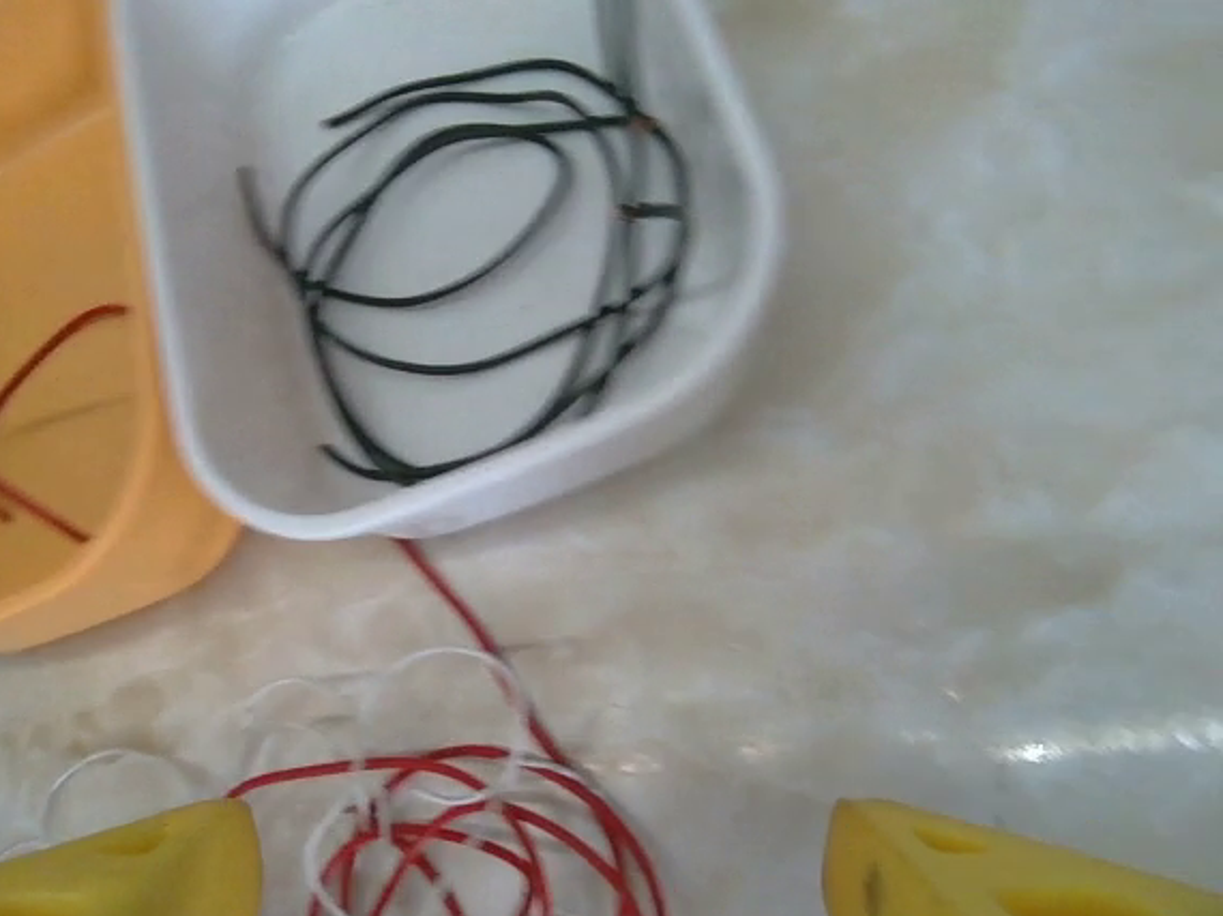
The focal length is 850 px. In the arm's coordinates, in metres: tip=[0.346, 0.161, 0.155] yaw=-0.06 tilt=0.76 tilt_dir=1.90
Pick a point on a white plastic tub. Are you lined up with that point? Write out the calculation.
White plastic tub: at (232, 84)
Where the gripper would land, going straight down: (724, 778)
Gap right in the image ≈ -0.160 m
Gap up in the image ≈ 0.246 m
Image right, in the arm's axes = (cos(yaw), sin(yaw)) = (cos(-0.06), sin(-0.06)) = (0.998, -0.060)
Image up, in the arm's axes = (-sin(yaw), cos(yaw)) = (0.060, 0.998)
Move = gap right * image right + gap up * image up = -0.160 * (0.998, -0.060) + 0.246 * (0.060, 0.998) = (-0.145, 0.255) m
New position = tip + move = (0.346, 0.161) + (-0.145, 0.255) = (0.201, 0.416) m
Length of the move = sqrt((-0.145)^2 + 0.255^2) = 0.293 m
Lined up (within 0.02 m)? 0.293 >= 0.02, so no
